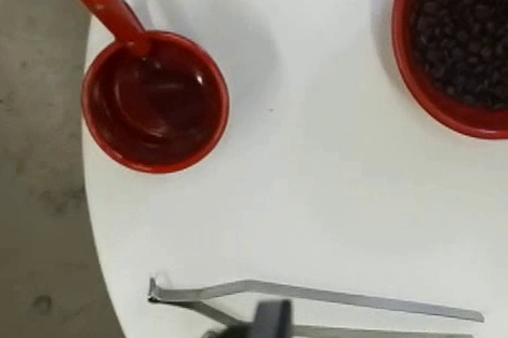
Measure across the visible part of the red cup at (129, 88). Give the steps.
Physical span ≈ 8.7 cm
Edge pixels: (94, 139), (168, 33)
Span in pixels = sqrt((168 - 94)^2 + (139 - 33)^2) = 129 px
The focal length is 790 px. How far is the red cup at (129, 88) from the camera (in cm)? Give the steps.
Distance = focal length * physical span / span in pixels = 790 * 8.7 / 129 = 53.3 cm
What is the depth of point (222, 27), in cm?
57.1
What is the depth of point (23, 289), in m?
1.394
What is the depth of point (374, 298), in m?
0.652
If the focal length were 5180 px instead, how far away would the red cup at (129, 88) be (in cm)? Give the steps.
Distance = focal length * physical span / span in pixels = 5180 * 8.7 / 129 = 349.3 cm
